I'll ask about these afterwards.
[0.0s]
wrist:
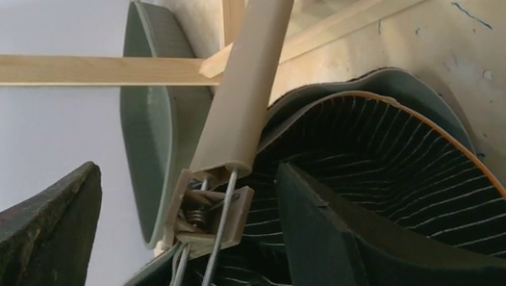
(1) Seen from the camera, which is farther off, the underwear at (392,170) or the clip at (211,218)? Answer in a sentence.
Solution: My answer is the underwear.
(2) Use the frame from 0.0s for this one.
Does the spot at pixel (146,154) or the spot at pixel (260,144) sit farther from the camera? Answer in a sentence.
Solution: That would be the spot at pixel (146,154).
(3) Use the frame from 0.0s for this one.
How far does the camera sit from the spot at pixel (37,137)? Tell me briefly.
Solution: 32.6 in.
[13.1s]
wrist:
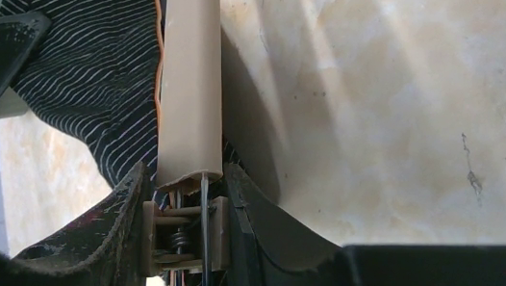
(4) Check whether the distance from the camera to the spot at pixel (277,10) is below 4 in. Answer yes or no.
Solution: no
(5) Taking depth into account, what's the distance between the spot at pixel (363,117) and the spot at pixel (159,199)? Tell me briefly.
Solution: Looks like 4.1 in.
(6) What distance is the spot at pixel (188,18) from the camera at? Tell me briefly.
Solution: Somewhere near 5.9 in.
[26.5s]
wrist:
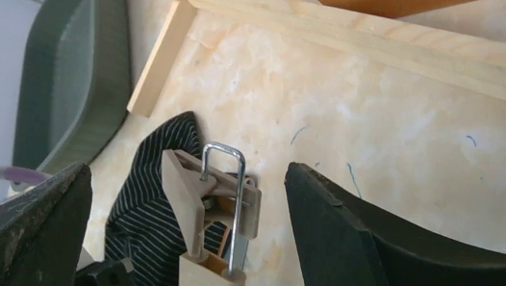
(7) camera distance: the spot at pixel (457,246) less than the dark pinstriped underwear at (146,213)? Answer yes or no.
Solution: yes
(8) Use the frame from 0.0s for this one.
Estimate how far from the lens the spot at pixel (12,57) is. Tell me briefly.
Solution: About 12.2 in.
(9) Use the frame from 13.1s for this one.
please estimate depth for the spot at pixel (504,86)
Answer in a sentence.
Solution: The spot at pixel (504,86) sits about 6.1 in away.
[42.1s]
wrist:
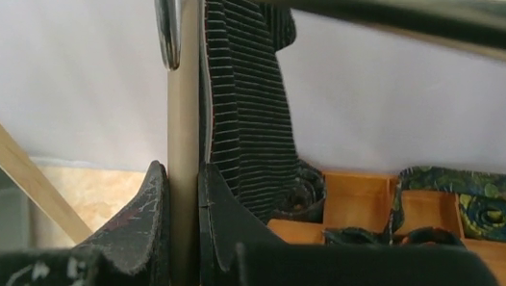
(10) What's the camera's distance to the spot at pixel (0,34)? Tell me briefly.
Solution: Maybe 20.2 in.
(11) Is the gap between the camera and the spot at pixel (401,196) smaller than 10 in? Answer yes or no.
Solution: no
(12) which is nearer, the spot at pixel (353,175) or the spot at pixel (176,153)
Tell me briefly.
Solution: Closer: the spot at pixel (176,153)
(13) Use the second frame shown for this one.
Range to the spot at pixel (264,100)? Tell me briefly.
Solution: 9.5 in or so.
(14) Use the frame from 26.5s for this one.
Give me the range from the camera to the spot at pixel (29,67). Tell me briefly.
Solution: Close to 26.0 in.
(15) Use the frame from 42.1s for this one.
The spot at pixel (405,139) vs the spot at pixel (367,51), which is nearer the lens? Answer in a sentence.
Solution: The closer one is the spot at pixel (367,51).
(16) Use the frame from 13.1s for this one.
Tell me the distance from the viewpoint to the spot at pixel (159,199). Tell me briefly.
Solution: Looks like 5.4 in.
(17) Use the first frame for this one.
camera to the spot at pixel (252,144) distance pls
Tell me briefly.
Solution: Roughly 6.2 in from the viewpoint.
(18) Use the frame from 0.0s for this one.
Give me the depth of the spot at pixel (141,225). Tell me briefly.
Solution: Somewhere near 23.4 in.
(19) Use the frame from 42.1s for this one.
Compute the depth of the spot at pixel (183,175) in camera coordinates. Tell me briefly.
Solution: Roughly 4.8 in.
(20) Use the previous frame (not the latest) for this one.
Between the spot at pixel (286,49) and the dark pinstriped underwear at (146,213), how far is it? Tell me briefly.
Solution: Somewhere around 7.3 in.
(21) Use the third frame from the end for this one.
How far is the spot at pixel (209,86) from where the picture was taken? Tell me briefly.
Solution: Somewhere near 5.4 in.
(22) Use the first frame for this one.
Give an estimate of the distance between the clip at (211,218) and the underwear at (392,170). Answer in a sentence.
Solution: That's roughly 3.3 in.
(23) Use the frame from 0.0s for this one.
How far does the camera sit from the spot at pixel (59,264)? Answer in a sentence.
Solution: It's 3.8 in away.
